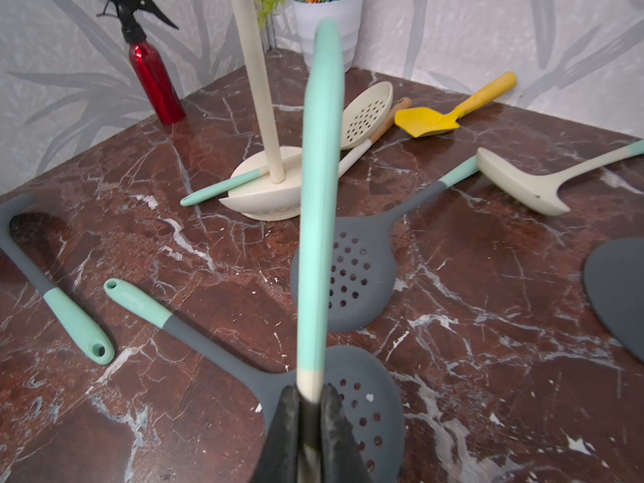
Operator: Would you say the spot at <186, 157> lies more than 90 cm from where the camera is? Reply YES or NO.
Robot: NO.
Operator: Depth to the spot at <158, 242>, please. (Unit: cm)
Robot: Approx. 32.2 cm.
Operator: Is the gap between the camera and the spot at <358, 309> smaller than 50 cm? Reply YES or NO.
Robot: YES.
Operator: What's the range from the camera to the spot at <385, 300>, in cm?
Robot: Approx. 23.1 cm.
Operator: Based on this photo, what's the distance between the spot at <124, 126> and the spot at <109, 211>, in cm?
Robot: Approx. 30.1 cm.
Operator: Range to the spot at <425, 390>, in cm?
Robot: Approx. 21.8 cm.
